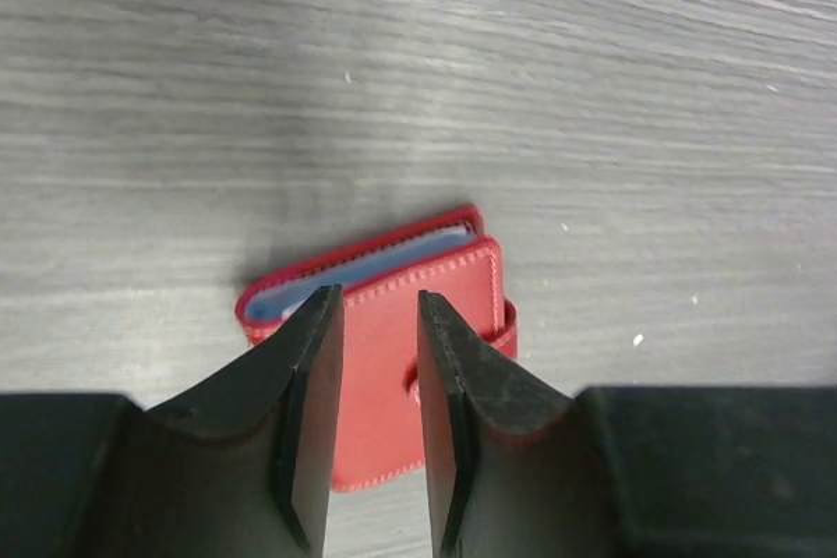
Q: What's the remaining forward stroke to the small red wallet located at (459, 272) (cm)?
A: 2.0 cm
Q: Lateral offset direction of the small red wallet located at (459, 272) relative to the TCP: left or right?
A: right
